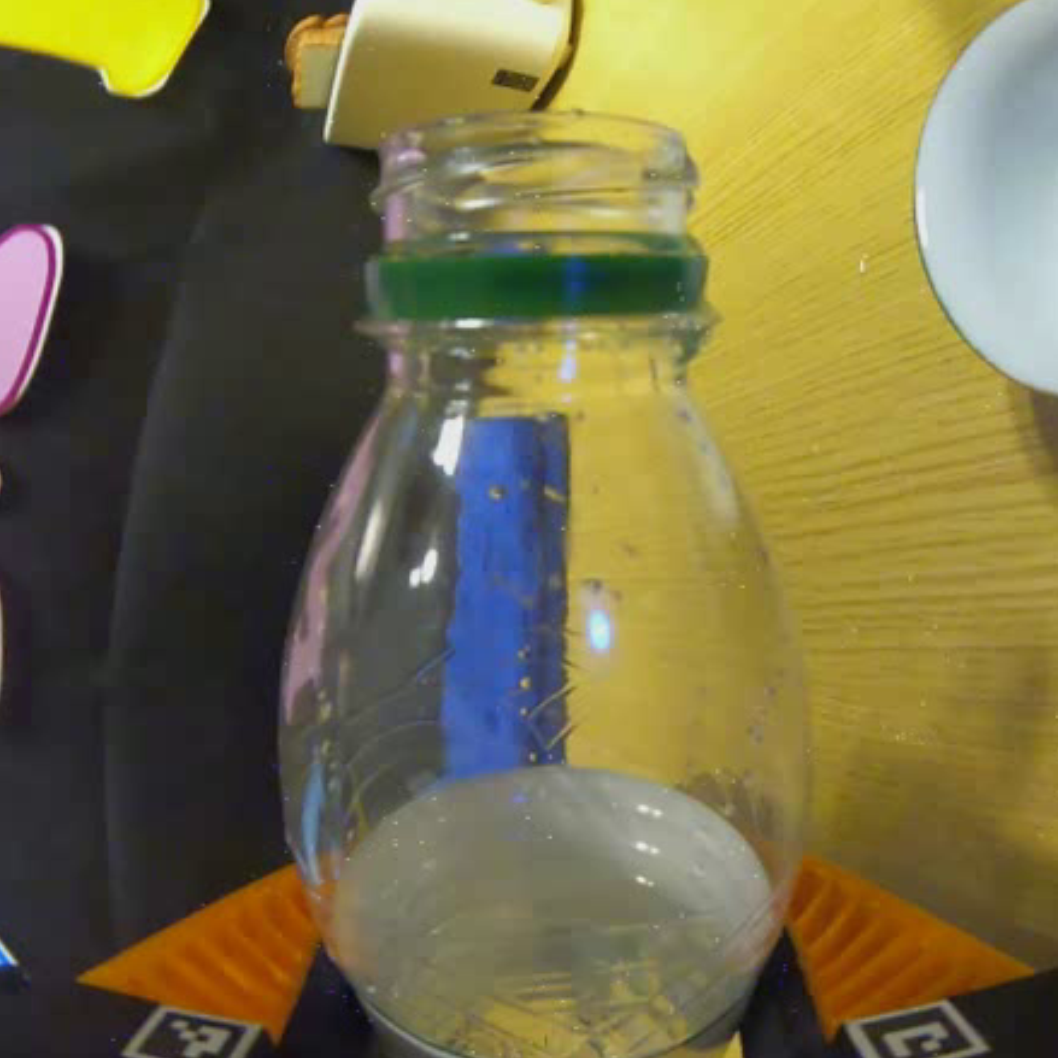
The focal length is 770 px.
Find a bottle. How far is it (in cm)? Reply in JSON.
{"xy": [548, 719], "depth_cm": 7.2}
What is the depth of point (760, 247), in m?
0.241
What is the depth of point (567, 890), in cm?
7.4
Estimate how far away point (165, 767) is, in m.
0.395
